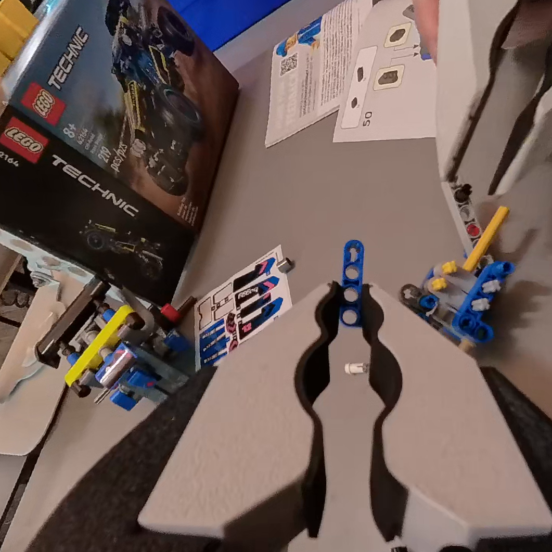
Q1. Depth of the surface at (257, 71) from the viewer? Reply in plain English.
A1. From the viewpoint of this photo, the surface at (257, 71) is 469 millimetres away.

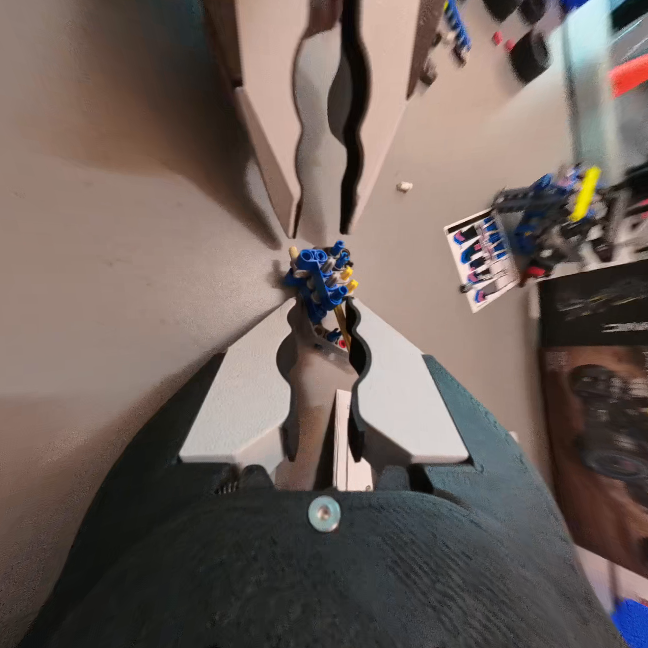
Q2. Depth of the surface at (404, 386) from the viewer? Reply in plain English.
A2. From the viewpoint of this photo, the surface at (404, 386) is 81 millimetres away.

